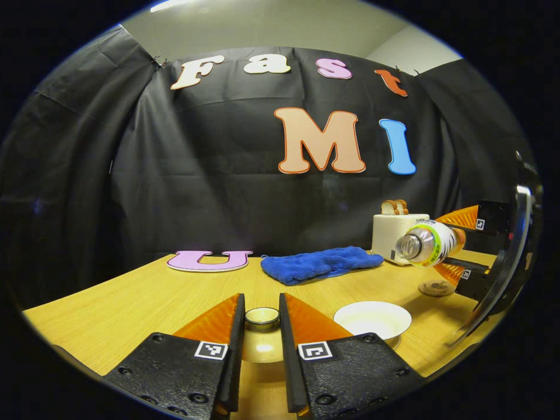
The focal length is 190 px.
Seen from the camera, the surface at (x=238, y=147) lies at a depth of 26.0 inches.
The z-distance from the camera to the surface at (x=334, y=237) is 27.7 inches.
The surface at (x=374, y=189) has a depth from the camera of 27.6 inches.
